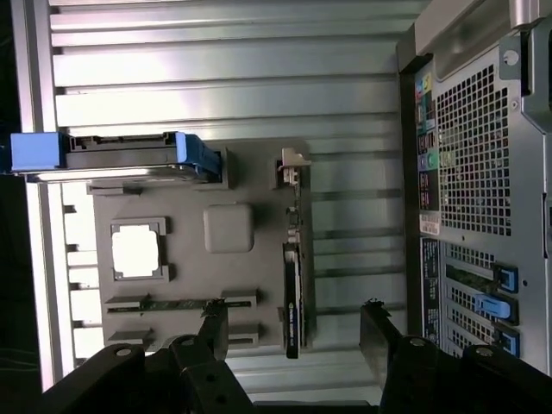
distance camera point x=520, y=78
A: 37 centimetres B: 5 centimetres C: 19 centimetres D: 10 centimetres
C
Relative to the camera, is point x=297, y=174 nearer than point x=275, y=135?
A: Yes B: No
A
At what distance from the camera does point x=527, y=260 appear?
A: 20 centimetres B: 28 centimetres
A
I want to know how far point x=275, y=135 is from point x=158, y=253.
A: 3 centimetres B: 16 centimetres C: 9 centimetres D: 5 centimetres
B
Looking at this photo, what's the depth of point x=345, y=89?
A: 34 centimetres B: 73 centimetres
A
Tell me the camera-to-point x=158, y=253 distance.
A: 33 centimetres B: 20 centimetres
A
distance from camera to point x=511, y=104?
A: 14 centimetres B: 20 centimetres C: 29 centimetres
B
